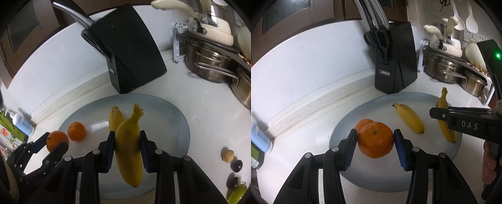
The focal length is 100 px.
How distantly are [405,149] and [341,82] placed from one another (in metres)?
0.278

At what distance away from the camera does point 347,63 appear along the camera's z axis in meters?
0.273

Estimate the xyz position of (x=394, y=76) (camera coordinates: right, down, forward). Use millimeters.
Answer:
(54, -84, 257)

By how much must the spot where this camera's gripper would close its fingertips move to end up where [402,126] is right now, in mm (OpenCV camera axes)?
(60, 10, 75)

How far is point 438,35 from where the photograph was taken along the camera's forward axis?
22.3 cm

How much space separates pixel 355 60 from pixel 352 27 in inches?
4.48

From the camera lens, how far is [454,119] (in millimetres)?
71

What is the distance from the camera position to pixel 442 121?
0.130 m

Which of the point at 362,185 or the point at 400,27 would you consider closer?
the point at 362,185

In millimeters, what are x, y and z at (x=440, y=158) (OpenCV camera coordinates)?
(53, 42, 57)

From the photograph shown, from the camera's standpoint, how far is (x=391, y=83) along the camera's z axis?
275 mm

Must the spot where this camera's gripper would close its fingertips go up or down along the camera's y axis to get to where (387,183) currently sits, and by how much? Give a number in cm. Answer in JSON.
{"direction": "down", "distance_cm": 8.5}

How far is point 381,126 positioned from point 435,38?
44.4 cm

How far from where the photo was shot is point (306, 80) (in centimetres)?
21.9

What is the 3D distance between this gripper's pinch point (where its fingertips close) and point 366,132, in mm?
26

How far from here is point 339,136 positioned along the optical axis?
18.3 centimetres

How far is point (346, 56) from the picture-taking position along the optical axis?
257 millimetres

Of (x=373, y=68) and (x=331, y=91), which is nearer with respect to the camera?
(x=331, y=91)

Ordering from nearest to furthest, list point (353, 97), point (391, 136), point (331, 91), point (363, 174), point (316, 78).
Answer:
1. point (391, 136)
2. point (363, 174)
3. point (316, 78)
4. point (331, 91)
5. point (353, 97)

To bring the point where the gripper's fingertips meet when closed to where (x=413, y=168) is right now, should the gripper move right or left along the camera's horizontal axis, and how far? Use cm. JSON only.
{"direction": "right", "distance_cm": 2.9}

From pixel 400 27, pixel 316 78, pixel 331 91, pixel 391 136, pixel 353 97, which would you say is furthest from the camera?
pixel 353 97

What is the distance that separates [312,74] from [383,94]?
230 mm

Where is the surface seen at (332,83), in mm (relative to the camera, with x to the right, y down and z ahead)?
(-135, -74, 276)

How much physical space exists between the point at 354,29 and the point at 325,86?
0.648ft

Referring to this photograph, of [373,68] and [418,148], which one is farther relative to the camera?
[373,68]

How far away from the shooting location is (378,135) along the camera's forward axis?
4.02 inches

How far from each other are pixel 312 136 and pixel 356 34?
0.317m
